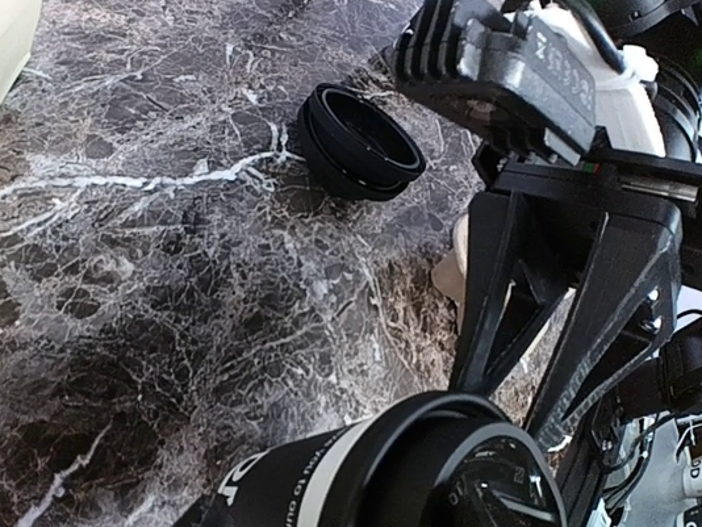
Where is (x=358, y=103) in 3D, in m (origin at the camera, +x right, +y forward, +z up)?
(0.006, 0.308, 0.114)

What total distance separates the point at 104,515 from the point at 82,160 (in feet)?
0.548

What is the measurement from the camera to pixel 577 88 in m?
0.093

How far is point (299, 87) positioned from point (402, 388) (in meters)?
0.223

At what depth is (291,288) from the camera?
0.246 metres

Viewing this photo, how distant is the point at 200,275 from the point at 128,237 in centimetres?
4.1

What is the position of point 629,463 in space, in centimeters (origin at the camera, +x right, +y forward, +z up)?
(32.6, 42.0, -22.8)

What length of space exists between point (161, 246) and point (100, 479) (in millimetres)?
113

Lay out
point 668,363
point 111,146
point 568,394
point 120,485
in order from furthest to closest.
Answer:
point 668,363 > point 111,146 > point 120,485 > point 568,394

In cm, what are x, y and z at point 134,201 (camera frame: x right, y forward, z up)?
(-10.8, 20.7, 3.1)

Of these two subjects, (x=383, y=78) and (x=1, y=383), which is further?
(x=383, y=78)

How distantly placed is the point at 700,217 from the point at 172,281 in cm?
21.7

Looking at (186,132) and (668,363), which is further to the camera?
(668,363)

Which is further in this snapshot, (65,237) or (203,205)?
(203,205)

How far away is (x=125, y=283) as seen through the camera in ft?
0.621

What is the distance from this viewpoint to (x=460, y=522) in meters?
0.079

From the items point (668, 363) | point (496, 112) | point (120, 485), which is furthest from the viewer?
point (668, 363)

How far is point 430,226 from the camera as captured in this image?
345mm

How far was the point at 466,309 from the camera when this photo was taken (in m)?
0.153

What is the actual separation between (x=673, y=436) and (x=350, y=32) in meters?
0.746

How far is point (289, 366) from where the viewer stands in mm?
227

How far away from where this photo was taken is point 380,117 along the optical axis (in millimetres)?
317

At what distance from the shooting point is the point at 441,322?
1.018 ft
